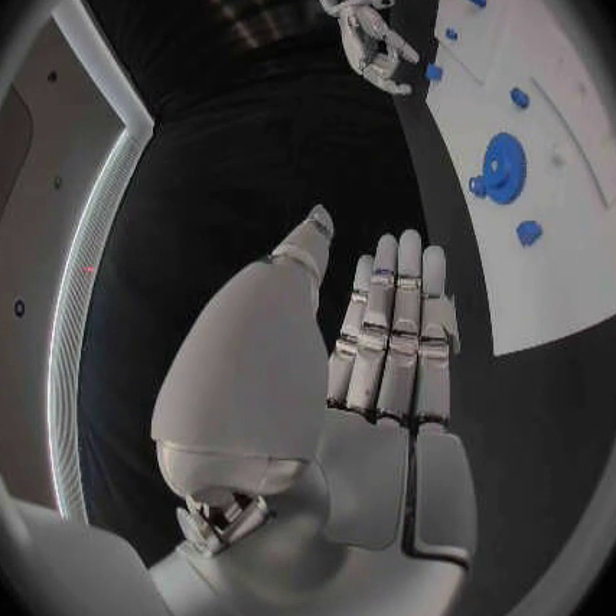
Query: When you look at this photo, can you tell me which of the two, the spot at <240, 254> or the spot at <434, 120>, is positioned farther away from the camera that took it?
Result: The spot at <240, 254>
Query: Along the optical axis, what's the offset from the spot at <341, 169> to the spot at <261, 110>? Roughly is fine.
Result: 16 cm
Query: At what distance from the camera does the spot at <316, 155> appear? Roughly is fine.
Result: 77 cm
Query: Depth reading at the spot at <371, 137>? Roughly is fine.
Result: 75 cm
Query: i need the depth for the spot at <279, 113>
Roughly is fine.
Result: 87 cm
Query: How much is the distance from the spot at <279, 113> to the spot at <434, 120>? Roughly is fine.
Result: 93 cm
